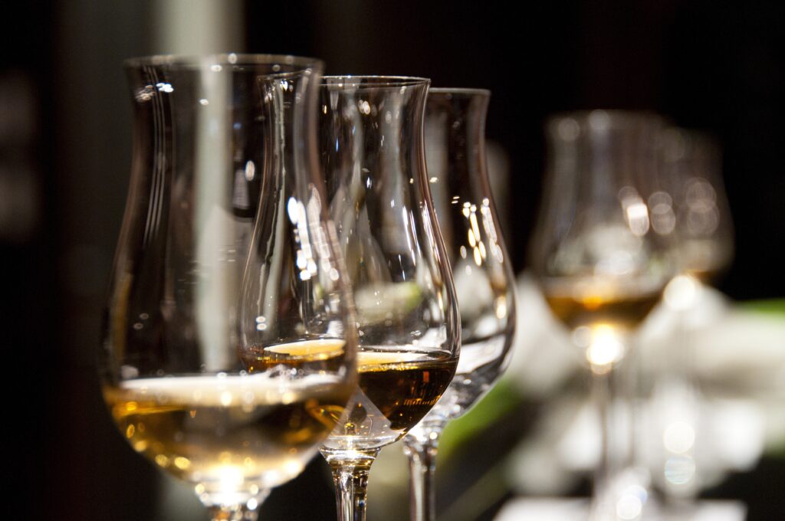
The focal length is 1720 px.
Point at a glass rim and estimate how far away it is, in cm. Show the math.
Pixel: (221, 60)
Endpoints: (123, 62), (323, 62)
Size in the image = 323 - 123 = 200 px
Actual size ~ 5.0 cm
Distance = focal length * actual size / size in the image = 1720 * 5.0 / 200 = 43.0 cm
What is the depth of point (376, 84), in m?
0.479
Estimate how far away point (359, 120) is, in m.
0.479
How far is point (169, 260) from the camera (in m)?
0.425
